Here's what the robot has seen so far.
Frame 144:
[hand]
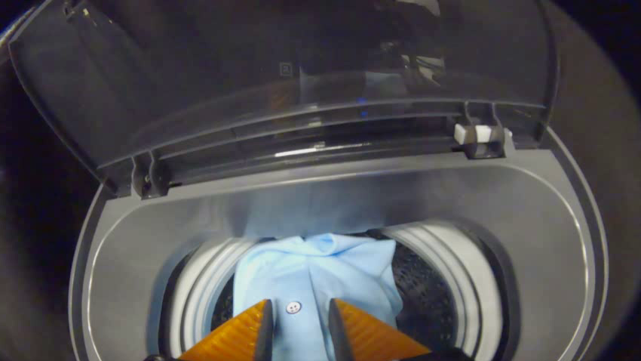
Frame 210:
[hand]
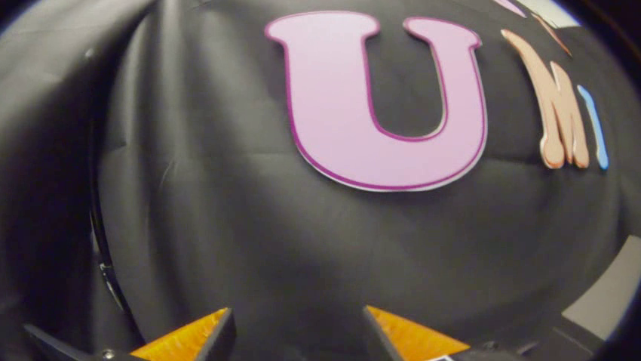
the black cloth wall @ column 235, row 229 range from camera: 28.2 cm
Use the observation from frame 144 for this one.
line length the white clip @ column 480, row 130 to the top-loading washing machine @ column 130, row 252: 25.7 cm
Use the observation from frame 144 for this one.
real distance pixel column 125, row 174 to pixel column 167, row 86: 9.8 cm
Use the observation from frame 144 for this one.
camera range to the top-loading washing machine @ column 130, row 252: 13.8 cm
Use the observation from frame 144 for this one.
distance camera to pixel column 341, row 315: 11.5 cm
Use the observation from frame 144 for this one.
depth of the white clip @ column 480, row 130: 12.3 cm
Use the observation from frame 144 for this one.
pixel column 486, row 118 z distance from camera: 13.1 cm
